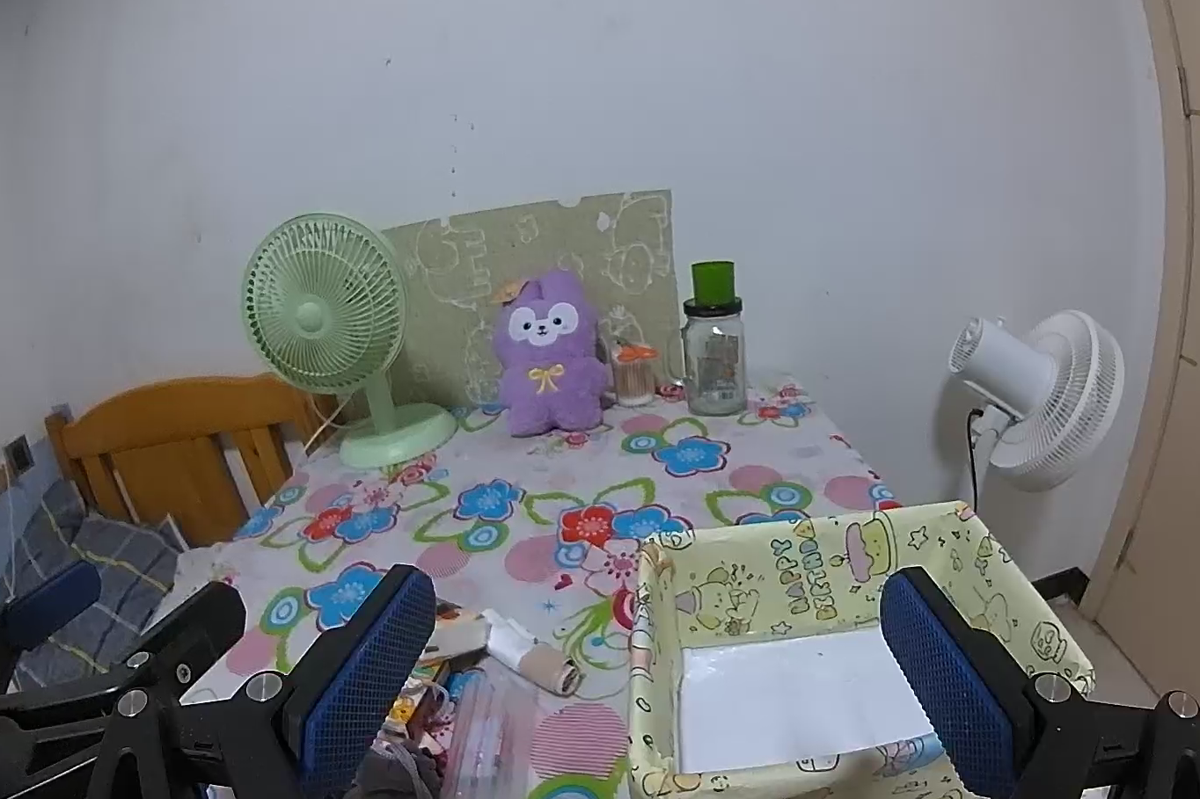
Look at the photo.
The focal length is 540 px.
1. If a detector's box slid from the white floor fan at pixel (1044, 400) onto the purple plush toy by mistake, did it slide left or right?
Left
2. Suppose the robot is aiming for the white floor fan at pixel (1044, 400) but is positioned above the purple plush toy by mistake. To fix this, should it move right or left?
Right
